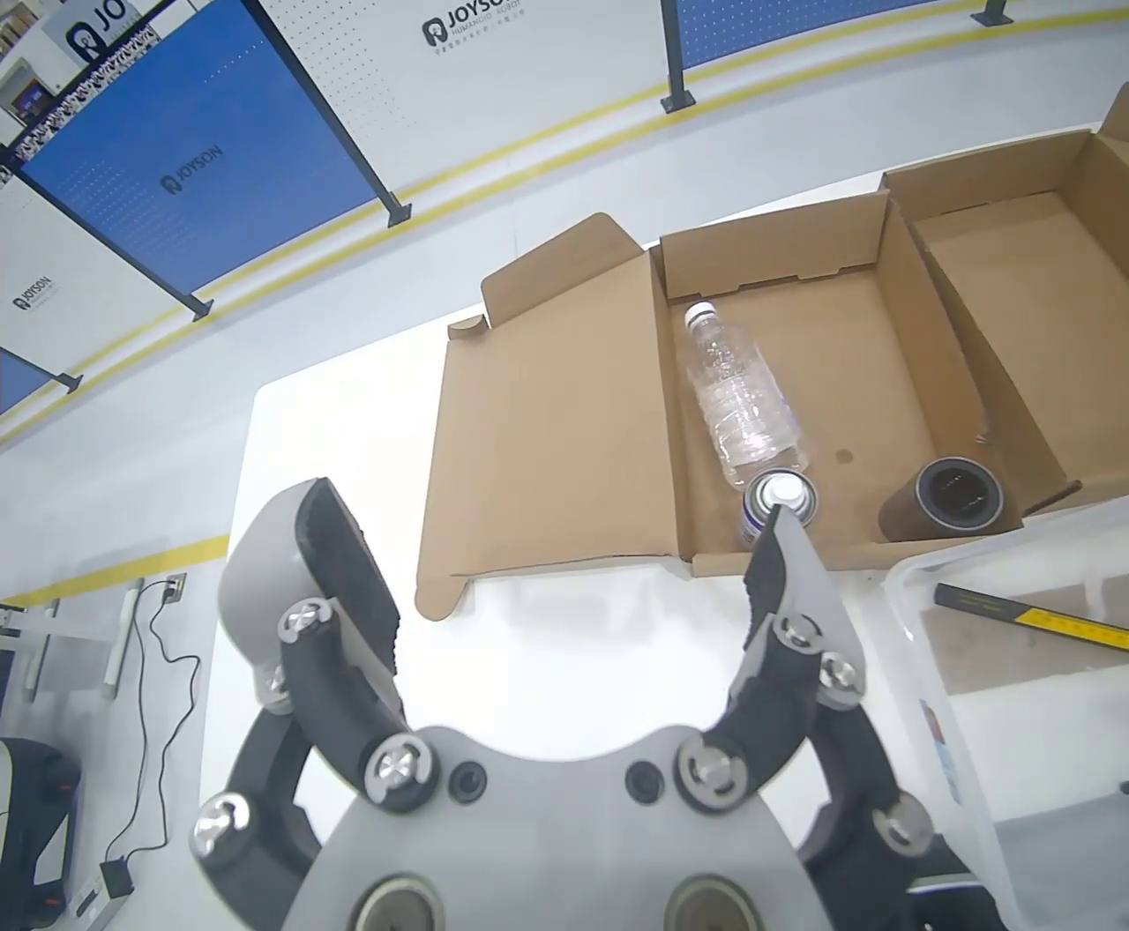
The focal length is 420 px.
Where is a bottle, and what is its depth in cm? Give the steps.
Location: (751, 421)
Endpoints: (700, 404), (773, 378)
Size in the image = √((773 - 700)² + (404 - 378)²) = 77 px
Real size ≈ 6.0 cm
Depth = focal length · real size / size in the image = 420 · 6.0 / 77 = 32.7 cm
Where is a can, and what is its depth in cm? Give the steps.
Location: (789, 489)
Endpoints: (742, 514), (814, 487)
Size in the image = √((814 - 742)² + (514 - 487)²) = 77 px
Real size ≈ 4.6 cm
Depth = focal length · real size / size in the image = 420 · 4.6 / 77 = 25.1 cm
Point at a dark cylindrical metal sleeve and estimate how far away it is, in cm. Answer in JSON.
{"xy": [954, 495], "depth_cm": 26.6}
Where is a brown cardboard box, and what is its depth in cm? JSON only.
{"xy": [990, 227], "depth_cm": 37.8}
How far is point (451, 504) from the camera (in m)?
0.444
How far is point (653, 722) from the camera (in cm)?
33.0
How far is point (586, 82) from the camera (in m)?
1.830
